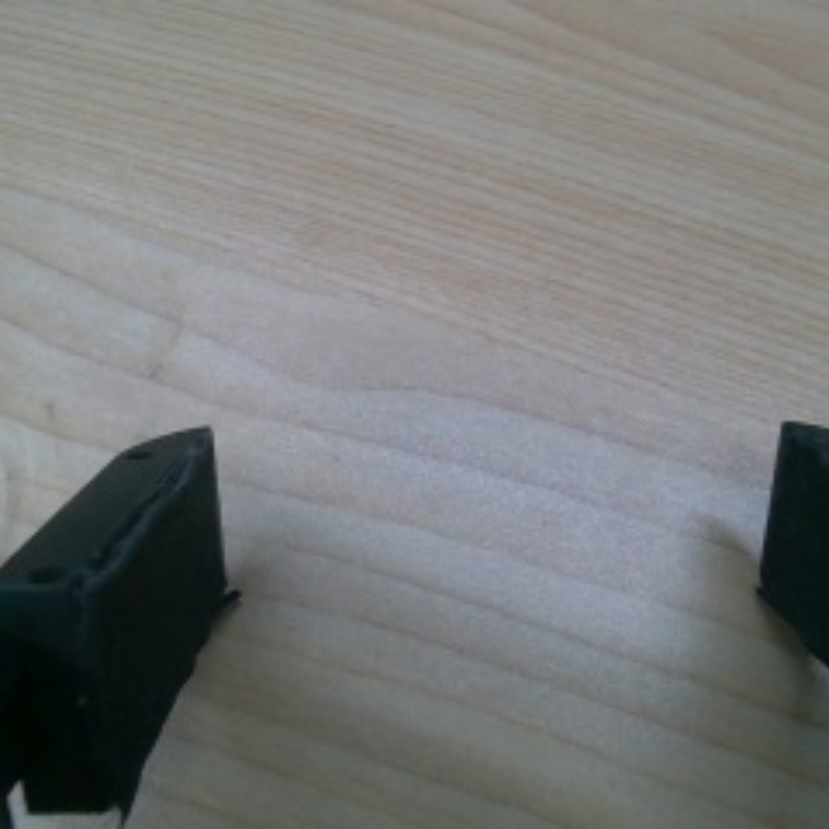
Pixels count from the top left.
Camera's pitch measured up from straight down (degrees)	29
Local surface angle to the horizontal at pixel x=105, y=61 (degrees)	0
